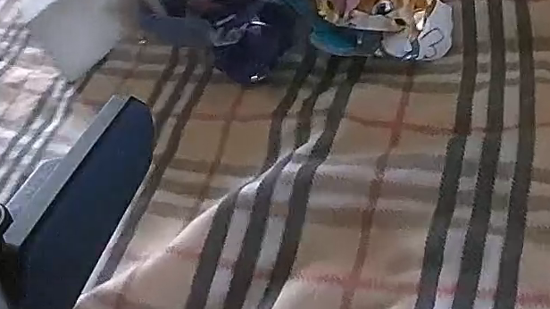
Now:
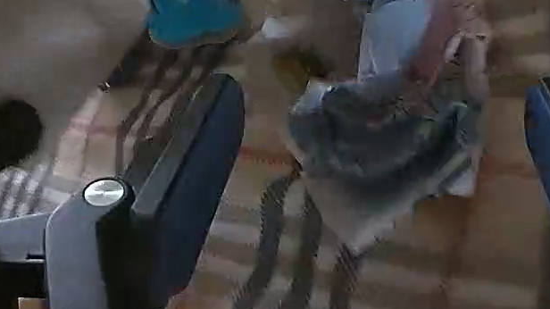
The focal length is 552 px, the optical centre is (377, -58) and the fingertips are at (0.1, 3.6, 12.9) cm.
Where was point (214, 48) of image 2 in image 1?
[355, 60]
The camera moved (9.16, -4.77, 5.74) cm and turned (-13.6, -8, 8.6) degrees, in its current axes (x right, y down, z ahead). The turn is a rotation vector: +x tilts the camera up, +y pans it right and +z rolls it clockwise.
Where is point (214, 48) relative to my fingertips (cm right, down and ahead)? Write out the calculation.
Same point in image 1: (355, 60)
Lens distortion: small
Corrected for the turn = (355, 60) rotated by (13.6, 8, -8.6) degrees = (440, -76)
Disparity in x = 440 − 214 = 226 px
Pixels from centre = 440 − 377 = 63 px
Depth = (focal length × move right − pixels from centre × move ahead) / disparity = (552 × 9.16 − 63 × 5.74) / 226 = (5056.32 − 361.62) / 226 = 4694.7 / 226 = 20.8 cm
Right of the camera ≈ -6.4 cm
Down from the camera ≈ 4.2 cm
Offset = (right, down, depth) − fingertips = (-6.4, 4.2, 20.8) − (0.1, 3.6, 12.9) = (-6.5, 0.6, 7.9) cm
Would the fingertips close on that exact spot? no
